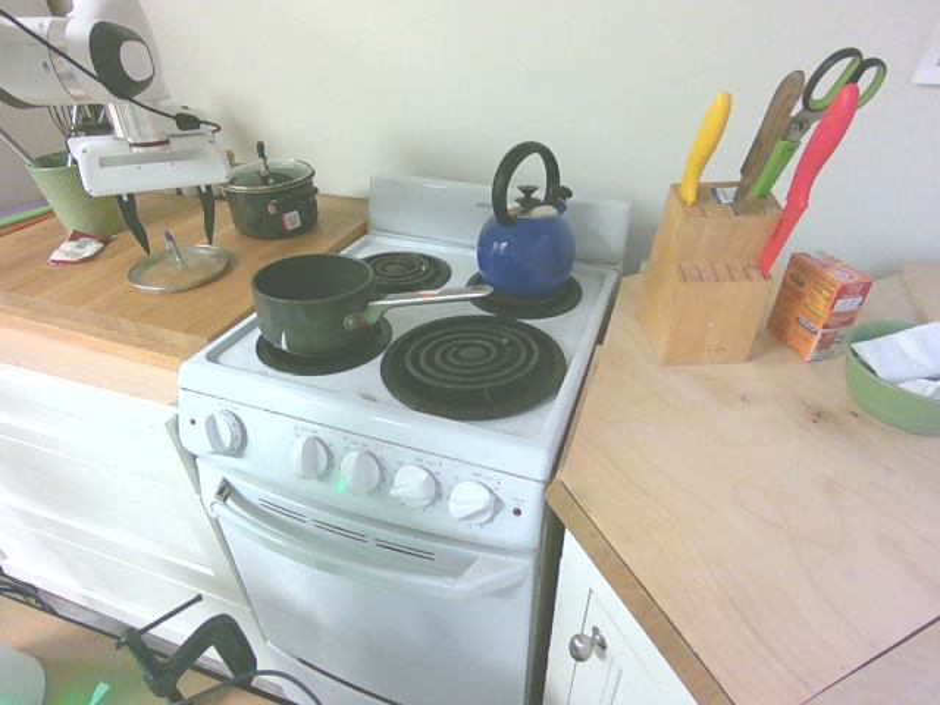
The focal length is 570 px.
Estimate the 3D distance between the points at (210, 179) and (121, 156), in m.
0.118
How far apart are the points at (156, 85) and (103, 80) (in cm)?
11.6
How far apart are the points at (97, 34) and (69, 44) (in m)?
0.032
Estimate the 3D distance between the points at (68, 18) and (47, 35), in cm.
3.3
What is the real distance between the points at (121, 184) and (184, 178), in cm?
8.4
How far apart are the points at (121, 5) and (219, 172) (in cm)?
22.7
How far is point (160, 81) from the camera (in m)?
0.788
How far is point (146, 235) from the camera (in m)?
0.872
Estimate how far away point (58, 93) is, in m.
0.682
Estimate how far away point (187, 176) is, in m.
0.849
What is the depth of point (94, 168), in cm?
80.4
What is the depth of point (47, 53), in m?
0.652
